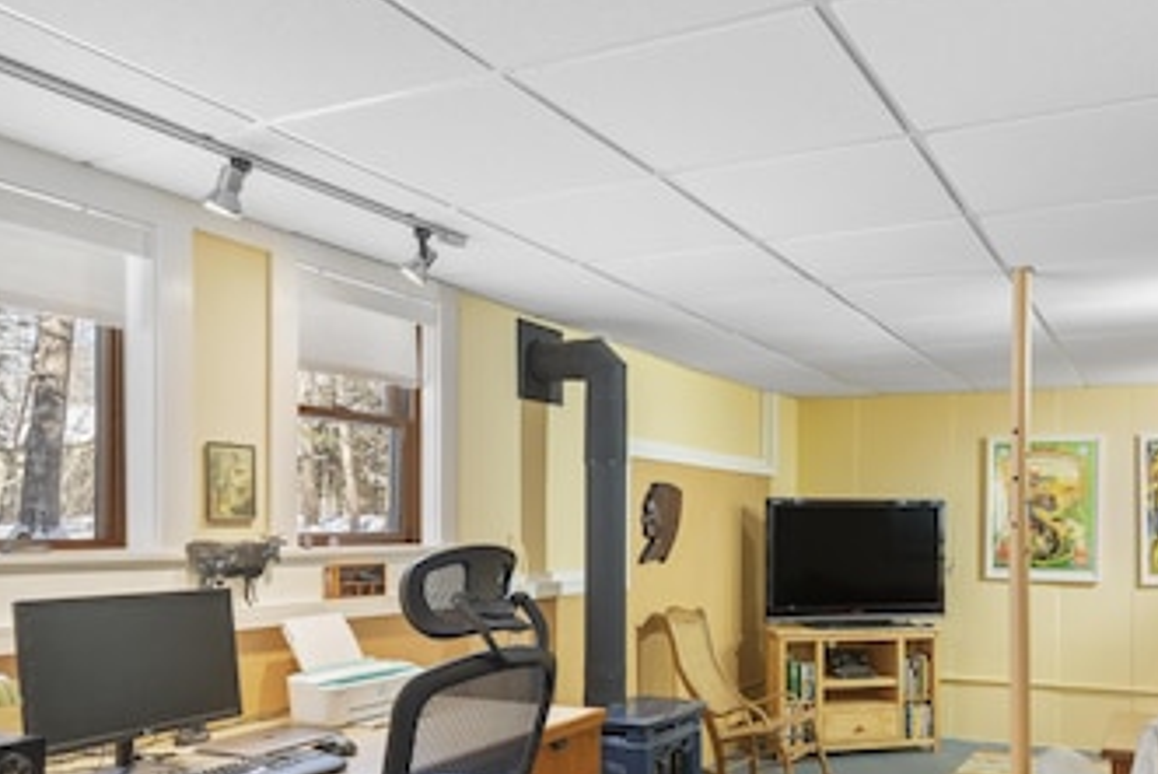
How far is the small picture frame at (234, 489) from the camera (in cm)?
310.9
